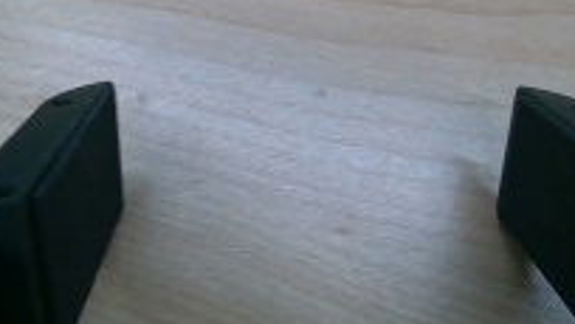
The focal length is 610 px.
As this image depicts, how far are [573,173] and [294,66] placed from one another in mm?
56

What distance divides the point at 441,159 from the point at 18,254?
75mm

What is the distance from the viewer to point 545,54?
0.122 m

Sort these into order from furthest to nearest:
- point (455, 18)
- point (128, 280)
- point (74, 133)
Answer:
point (455, 18), point (128, 280), point (74, 133)

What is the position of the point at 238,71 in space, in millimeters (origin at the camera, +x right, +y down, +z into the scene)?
(-10, -17, 117)

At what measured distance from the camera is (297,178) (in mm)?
109

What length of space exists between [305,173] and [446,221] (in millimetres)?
26

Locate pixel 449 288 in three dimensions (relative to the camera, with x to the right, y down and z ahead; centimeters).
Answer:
(2.6, 2.1, 10.4)

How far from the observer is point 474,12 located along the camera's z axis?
12.4 centimetres

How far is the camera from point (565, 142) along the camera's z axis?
0.261 ft

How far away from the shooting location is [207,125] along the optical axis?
112 millimetres

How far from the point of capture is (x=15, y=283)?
6.4 centimetres

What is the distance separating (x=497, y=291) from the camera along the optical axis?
104mm

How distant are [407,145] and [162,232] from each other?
0.046 metres

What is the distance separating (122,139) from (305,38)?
0.040 metres

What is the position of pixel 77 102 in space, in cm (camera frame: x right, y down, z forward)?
(-2.9, -0.8, 8.2)

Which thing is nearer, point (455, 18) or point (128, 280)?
point (128, 280)

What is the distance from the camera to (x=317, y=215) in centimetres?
10.7

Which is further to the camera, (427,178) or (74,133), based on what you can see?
(427,178)

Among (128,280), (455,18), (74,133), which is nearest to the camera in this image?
(74,133)

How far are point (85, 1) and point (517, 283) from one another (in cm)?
9.6

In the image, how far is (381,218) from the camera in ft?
0.352
